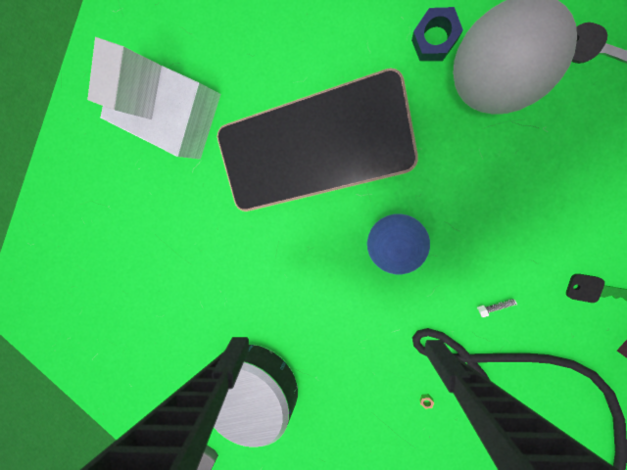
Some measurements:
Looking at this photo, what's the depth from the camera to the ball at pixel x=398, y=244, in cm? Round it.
18 centimetres
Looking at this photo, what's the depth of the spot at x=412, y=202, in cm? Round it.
21 centimetres
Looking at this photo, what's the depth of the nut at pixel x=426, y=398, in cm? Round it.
24 centimetres
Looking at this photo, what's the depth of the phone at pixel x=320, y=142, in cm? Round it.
21 centimetres
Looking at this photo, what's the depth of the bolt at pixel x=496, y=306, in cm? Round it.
21 centimetres
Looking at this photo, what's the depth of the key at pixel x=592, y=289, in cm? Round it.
19 centimetres
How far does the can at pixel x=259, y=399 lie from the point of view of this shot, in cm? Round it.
24 centimetres
